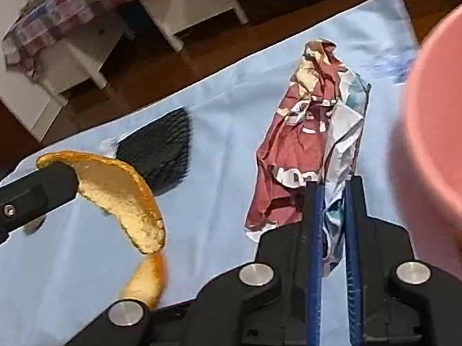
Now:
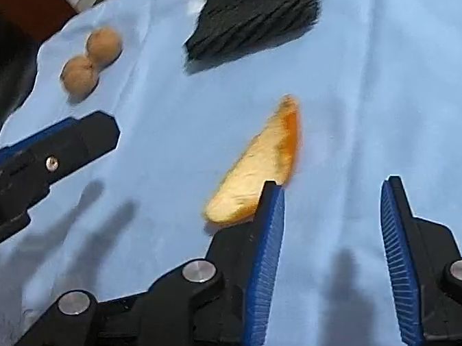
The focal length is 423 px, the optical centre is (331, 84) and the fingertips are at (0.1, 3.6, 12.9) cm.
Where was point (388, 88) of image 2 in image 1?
[225, 229]
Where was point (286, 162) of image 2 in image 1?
[158, 283]
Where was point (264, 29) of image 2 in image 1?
[149, 184]
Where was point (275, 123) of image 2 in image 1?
[149, 256]
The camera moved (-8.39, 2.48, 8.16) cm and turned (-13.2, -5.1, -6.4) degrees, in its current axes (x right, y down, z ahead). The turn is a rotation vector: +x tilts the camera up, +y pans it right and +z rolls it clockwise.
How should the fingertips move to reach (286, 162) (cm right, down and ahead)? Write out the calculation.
Same point in image 1: (158, 283)
Lens distortion: too large to triangulate
Depth by eye ≈ 19.5 cm
Right of the camera = (x - centre x) * depth / focal length = (286 - 331) * 19.5 / 423 = -2.1 cm
Down from the camera = (y - centre y) * depth / focal length = (162 - 84) * 19.5 / 423 = 3.6 cm
From the fingertips = (right, down, depth) - fingertips = (-2.1, 3.6, 19.5) - (0.1, 3.6, 12.9) = (-2.2, 0.0, 6.6) cm
Would the fingertips close on that exact spot? no
